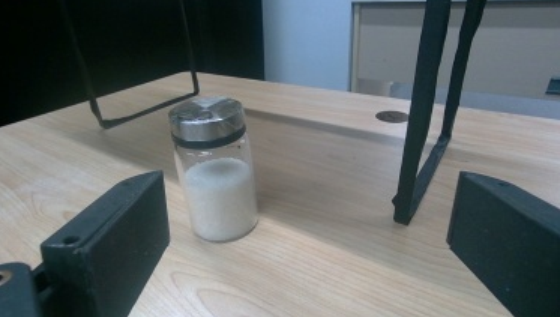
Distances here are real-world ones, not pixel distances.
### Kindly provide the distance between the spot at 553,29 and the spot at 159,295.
Approximately 1.631 m.

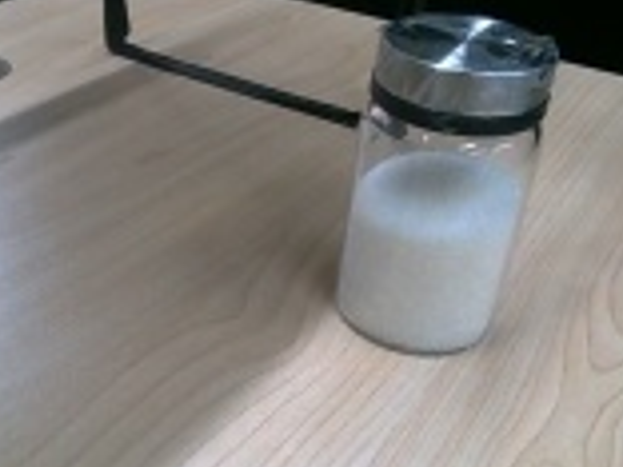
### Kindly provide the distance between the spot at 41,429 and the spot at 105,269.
Approximately 0.096 m.

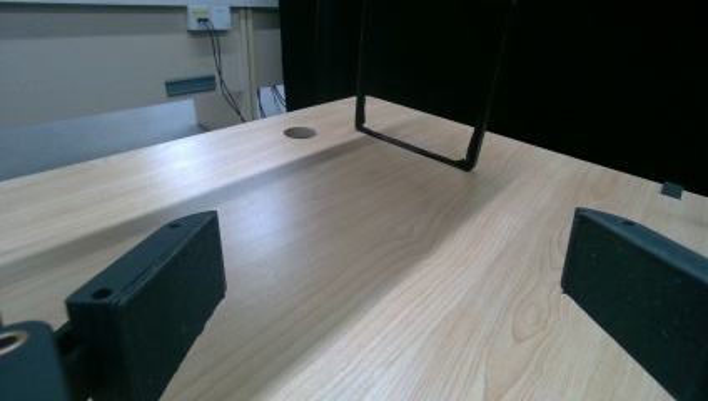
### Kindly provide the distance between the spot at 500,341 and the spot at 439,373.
Approximately 0.055 m.

